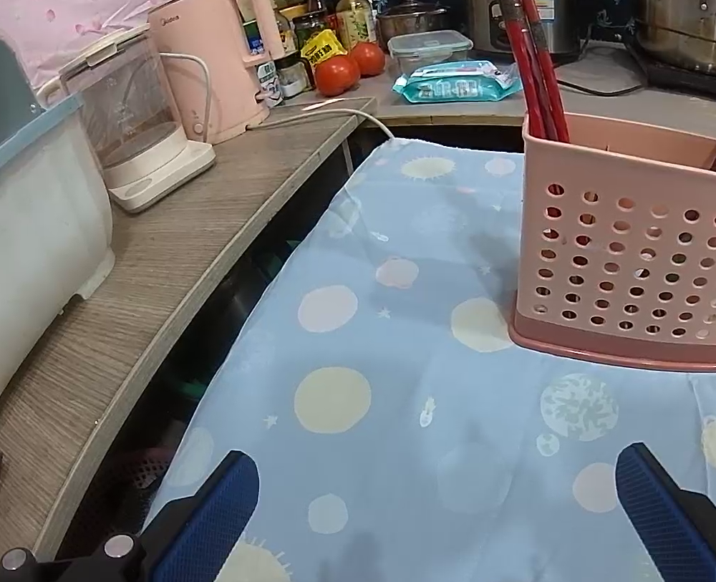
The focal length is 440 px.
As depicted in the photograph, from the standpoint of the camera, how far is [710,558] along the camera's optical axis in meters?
0.048

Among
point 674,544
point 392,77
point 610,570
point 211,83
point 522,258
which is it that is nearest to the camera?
point 674,544

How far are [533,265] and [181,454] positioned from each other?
0.882 feet

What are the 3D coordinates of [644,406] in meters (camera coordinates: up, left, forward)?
(-0.072, -0.177, 0.227)

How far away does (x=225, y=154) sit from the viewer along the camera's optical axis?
575mm

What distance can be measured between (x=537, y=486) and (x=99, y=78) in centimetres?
73.1

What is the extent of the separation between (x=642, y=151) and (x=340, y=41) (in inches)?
36.20

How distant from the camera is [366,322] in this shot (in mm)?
327

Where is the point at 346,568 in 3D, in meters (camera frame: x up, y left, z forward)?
(-0.147, 0.012, 0.203)

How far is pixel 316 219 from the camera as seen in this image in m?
0.562

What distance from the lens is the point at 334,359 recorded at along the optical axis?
309 millimetres

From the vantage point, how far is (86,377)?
0.297 meters

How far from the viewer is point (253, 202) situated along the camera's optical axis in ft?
1.431

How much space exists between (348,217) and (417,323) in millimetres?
167

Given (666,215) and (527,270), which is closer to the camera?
(666,215)

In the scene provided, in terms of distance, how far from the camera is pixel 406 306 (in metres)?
0.331

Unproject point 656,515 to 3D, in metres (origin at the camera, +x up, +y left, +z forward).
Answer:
(-0.050, -0.064, 0.071)

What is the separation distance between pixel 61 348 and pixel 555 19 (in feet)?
3.050

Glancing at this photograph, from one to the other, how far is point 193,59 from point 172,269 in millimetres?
313

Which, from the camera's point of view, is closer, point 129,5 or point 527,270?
point 527,270

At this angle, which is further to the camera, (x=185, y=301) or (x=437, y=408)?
(x=185, y=301)

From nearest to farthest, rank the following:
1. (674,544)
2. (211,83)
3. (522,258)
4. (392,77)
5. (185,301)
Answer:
(674,544) → (522,258) → (185,301) → (211,83) → (392,77)

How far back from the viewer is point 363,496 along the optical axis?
0.232 meters
